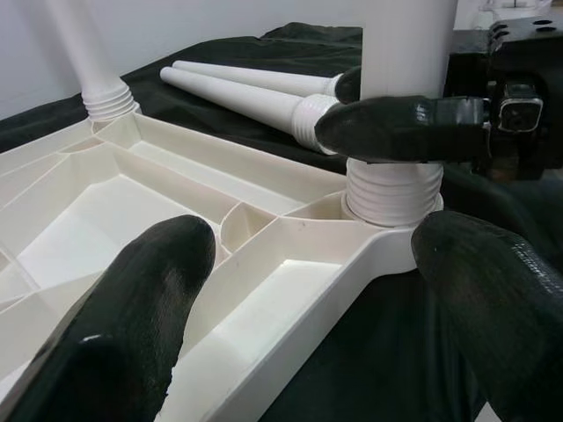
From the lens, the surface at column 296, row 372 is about 154 millimeters away.
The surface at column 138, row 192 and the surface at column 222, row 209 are 97 millimeters apart.
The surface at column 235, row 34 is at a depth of 699 millimeters.
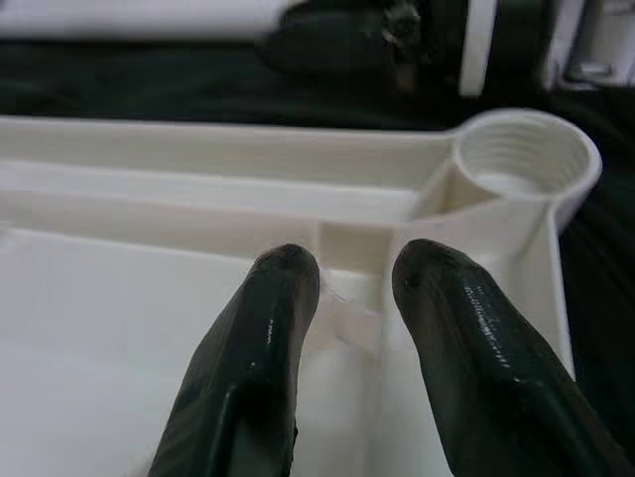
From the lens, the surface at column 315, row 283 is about 92 millimeters away.
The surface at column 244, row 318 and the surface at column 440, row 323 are 34 millimeters apart.
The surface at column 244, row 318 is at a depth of 67 millimeters.
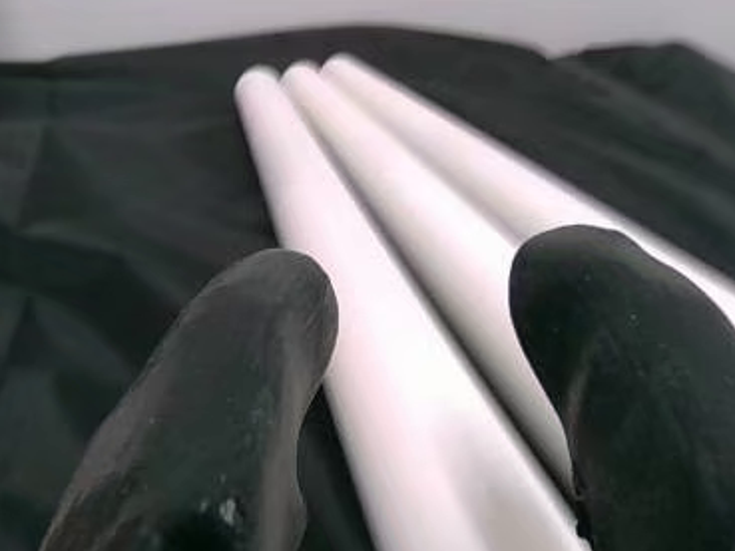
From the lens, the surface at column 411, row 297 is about 223 millimeters away.
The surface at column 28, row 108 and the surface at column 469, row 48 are 278 millimeters apart.
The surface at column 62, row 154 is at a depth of 341 millimeters.
